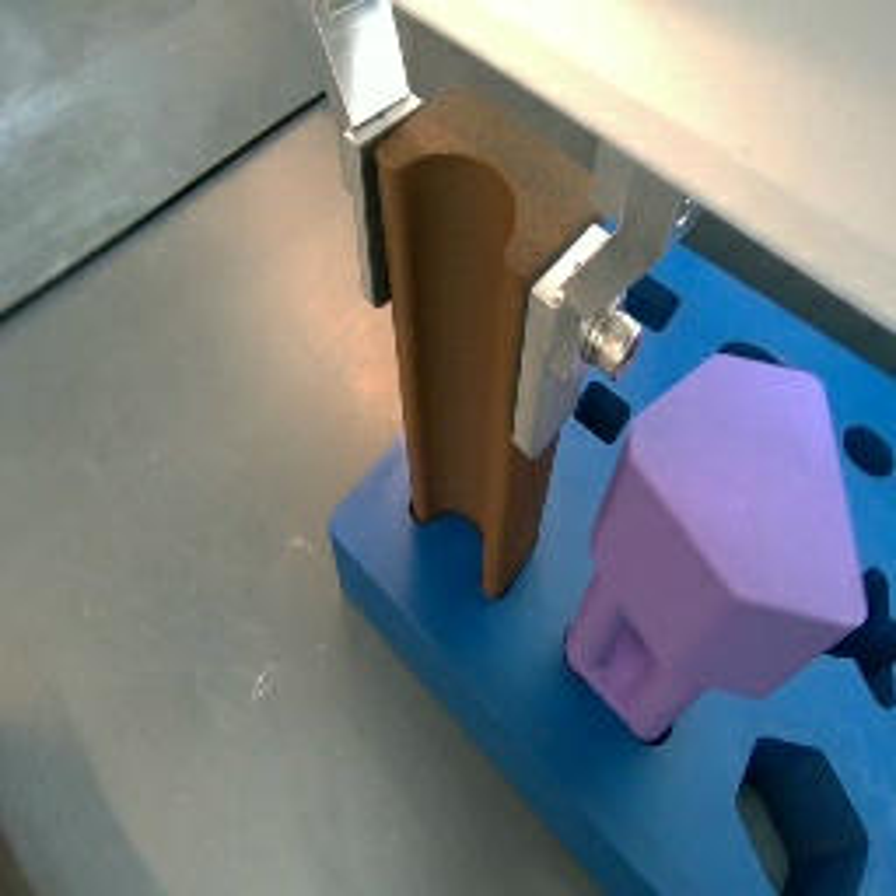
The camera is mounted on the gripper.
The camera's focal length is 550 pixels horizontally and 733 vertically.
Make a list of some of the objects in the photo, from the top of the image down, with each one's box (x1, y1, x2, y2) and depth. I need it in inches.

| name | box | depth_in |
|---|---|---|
| blue board with holes | [332, 248, 896, 896] | 8.3 |
| purple plastic block | [567, 357, 864, 742] | 4.6 |

